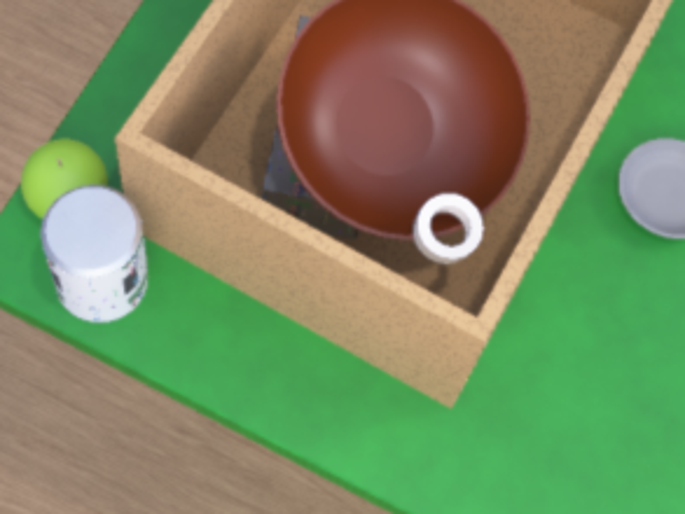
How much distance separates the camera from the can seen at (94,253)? It's about 110.0 cm away.
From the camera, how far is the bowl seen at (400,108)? Somewhere near 118.9 cm.
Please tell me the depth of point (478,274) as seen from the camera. About 123.1 cm from the camera.
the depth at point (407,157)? About 118.6 cm from the camera.
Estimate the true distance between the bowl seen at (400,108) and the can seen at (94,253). It's about 27.2 cm.
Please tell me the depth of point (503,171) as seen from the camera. The depth is 115.5 cm.
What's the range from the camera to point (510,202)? Roughly 125.7 cm from the viewpoint.
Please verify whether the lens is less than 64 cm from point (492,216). no
